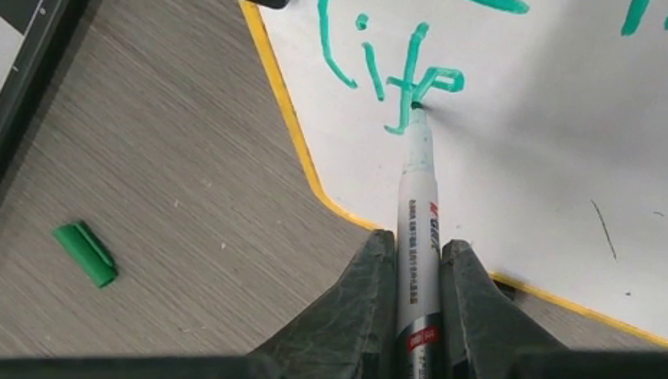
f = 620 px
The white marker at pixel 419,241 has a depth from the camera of 134 mm.
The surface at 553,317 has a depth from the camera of 273 mm.
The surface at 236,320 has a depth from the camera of 346 mm.
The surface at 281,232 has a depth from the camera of 327 mm.
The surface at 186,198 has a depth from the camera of 346 mm.
